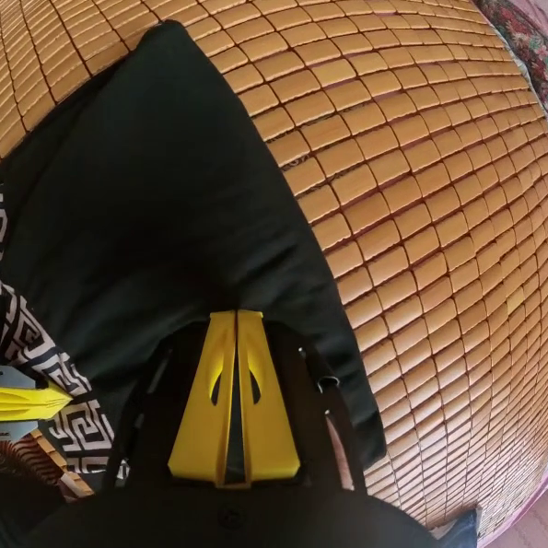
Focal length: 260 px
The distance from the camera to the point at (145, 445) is 5.3 cm.
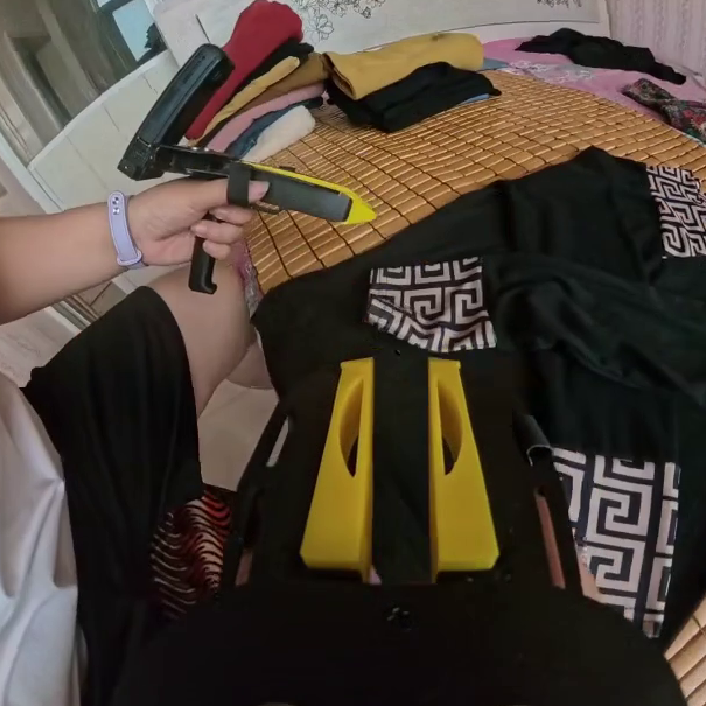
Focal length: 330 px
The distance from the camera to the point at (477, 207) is 34.0 cm.
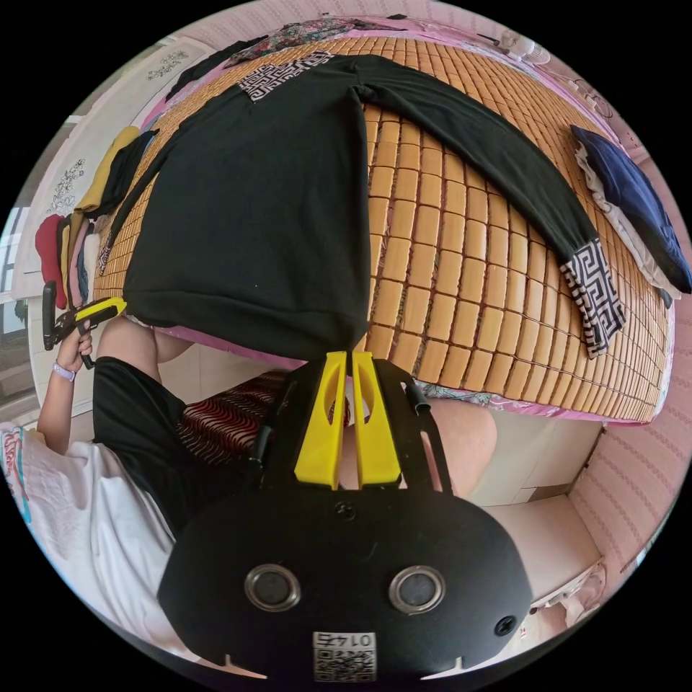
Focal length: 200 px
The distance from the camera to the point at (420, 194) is 14.9 cm.
